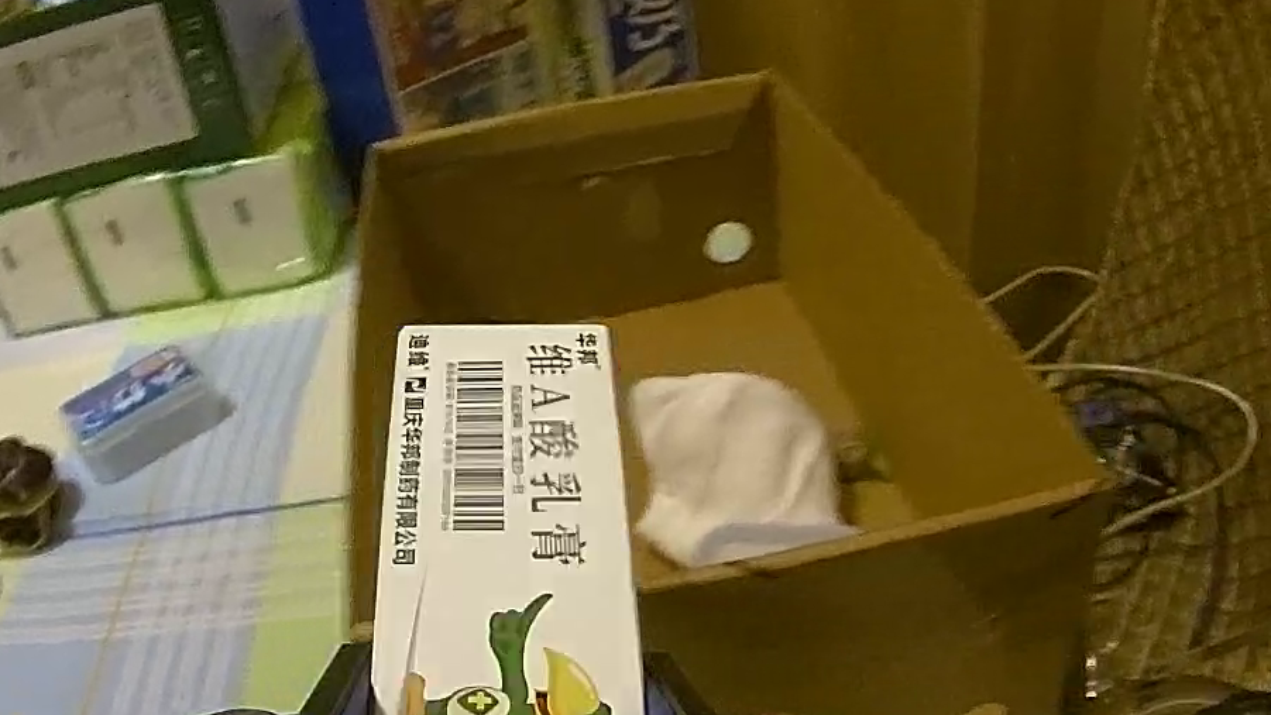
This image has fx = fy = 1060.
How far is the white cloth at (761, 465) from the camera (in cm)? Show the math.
Actual size ≈ 8.0 cm
Opposite edges: (650, 473), (836, 461)
Size in the image = √((836 − 650)² + (473 − 461)²) = 186 px
Depth = focal length × actual size / size in the image = 1060 × 8.0 / 186 = 45.6 cm
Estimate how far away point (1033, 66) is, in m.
0.869
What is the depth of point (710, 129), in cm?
53.8
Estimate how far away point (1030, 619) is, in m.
0.288
